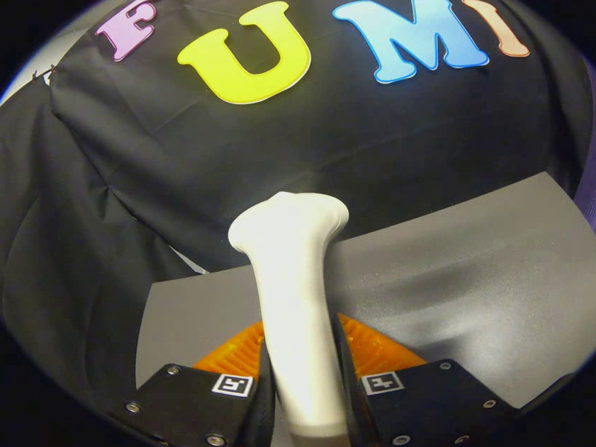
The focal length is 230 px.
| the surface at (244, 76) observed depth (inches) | 18.2 |
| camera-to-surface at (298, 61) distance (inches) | 17.4 |
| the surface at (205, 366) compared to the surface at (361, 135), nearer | surface at (205, 366) |
